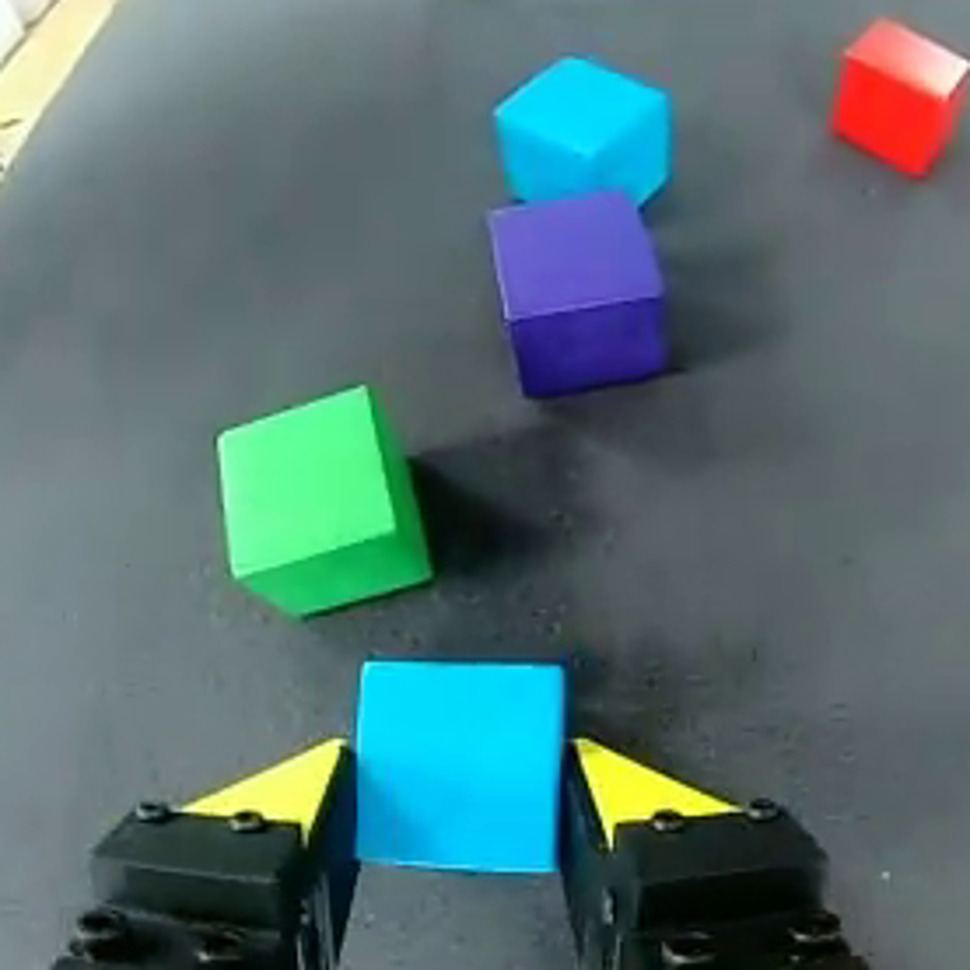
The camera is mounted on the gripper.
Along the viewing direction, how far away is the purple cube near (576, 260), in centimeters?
~13.5 centimeters

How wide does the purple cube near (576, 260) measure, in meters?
~0.030 meters

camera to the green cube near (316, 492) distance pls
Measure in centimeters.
~12.3 centimeters

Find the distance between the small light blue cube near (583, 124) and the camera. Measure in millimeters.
~152 millimeters

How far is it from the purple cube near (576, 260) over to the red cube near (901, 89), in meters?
~0.111 meters

